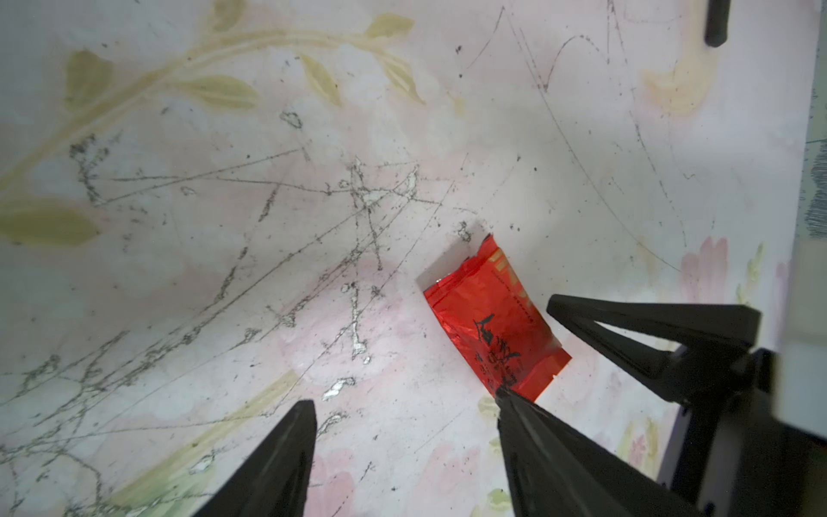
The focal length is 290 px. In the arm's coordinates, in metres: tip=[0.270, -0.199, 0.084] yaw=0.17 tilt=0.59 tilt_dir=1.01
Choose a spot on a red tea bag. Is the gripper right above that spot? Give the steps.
Red tea bag: at (492, 322)
Spot straight below the gripper: (356, 346)
Error right in the picture ≈ 0.071 m
Error up in the picture ≈ 0.011 m
Picture right, in the arm's axes = (cos(yaw), sin(yaw)) = (cos(0.17), sin(0.17)) = (0.986, 0.169)
Picture up, in the arm's axes = (-sin(yaw), cos(yaw)) = (-0.169, 0.986)
Move = error right · picture right + error up · picture up = 0.071 · (0.986, 0.169) + 0.011 · (-0.169, 0.986) = (0.068, 0.023) m
New position = tip + move = (0.270, -0.199) + (0.068, 0.023) = (0.338, -0.176) m
Length of the move = √(0.068² + 0.023²) = 0.072 m
Lined up (within 0.02 m)? 0.072 ≥ 0.02, so no
